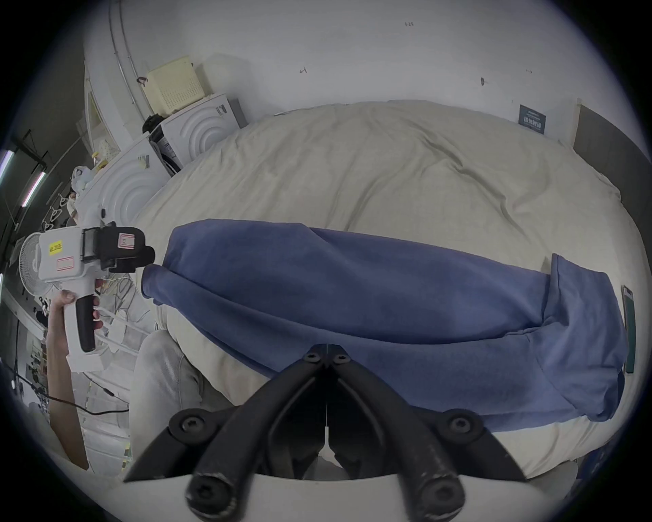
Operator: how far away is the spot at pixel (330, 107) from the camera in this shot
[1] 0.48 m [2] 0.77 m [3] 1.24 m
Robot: 2
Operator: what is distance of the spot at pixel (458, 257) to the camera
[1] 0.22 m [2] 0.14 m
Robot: 2
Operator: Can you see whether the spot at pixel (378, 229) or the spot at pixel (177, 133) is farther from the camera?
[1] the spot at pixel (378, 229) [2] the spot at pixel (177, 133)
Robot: 2
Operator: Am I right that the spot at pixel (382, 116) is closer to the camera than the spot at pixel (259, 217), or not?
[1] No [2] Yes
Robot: 1
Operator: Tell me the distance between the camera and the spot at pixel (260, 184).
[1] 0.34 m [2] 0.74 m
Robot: 1
